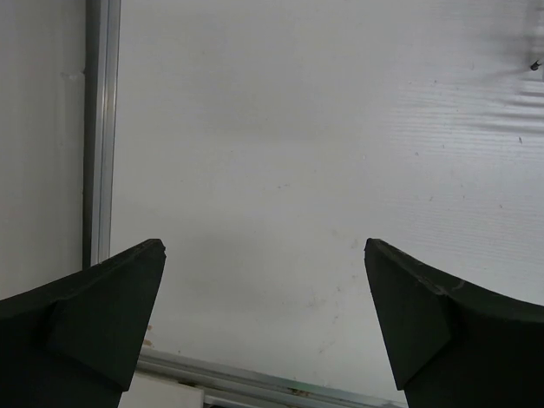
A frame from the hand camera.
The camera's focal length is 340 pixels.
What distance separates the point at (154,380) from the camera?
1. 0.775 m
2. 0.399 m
2. 0.399 m
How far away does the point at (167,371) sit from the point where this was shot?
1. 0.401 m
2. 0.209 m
1. 0.401 m
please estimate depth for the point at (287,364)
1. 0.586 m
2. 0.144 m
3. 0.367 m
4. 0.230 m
3. 0.367 m
